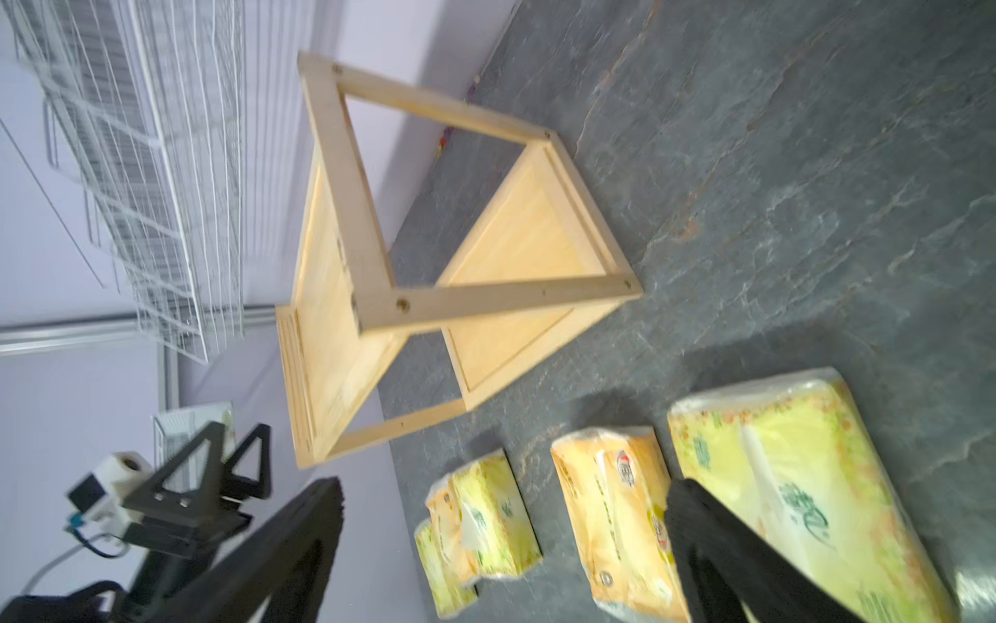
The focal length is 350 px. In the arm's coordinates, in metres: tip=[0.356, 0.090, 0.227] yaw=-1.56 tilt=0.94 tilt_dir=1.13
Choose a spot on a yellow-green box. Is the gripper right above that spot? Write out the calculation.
Yellow-green box: pixel (797, 463)
Going straight down, the gripper lands at: (764, 366)
Offset right in the image ≈ 0.028 m
Offset up in the image ≈ -0.036 m
Image right, in the arm's axes = (cos(yaw), sin(yaw)) = (cos(-1.56), sin(-1.56)) = (0.011, -1.000)
Image up, in the arm's axes = (-sin(yaw), cos(yaw)) = (1.000, 0.011)
Move = offset right · image right + offset up · image up = 0.028 · (0.011, -1.000) + (-0.036) · (1.000, 0.011) = (-0.036, -0.028) m
Goal = tip + move = (0.356, 0.090) + (-0.036, -0.028) = (0.320, 0.062) m
Distance to move = √((-0.036)² + (-0.028)²) = 0.046 m
Lined up (within 0.02 m)? 0.046 ≥ 0.02, so no
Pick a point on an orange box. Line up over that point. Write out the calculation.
Orange box: pixel (613, 517)
Going straight down, the gripper lands at: (764, 366)
Offset right in the image ≈ -0.084 m
Offset up in the image ≈ -0.130 m
Image right, in the arm's axes = (cos(yaw), sin(yaw)) = (cos(-1.56), sin(-1.56)) = (0.011, -1.000)
Image up, in the arm's axes = (-sin(yaw), cos(yaw)) = (1.000, 0.011)
Move = offset right · image right + offset up · image up = -0.084 · (0.011, -1.000) + (-0.130) · (1.000, 0.011) = (-0.131, 0.083) m
Goal = tip + move = (0.356, 0.090) + (-0.131, 0.083) = (0.225, 0.173) m
Distance to move = √((-0.131)² + 0.083²) = 0.155 m
Already lined up (within 0.02 m)? 0.155 ≥ 0.02, so no
